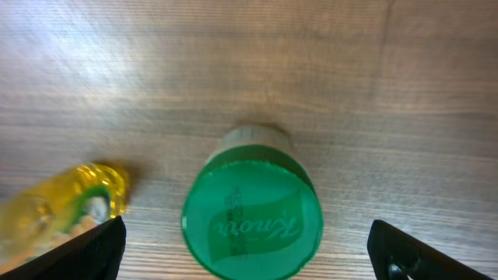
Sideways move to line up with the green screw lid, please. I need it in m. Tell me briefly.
Estimate: 0.003 meters to the right.

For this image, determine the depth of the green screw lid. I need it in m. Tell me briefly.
It's about 0.116 meters away.

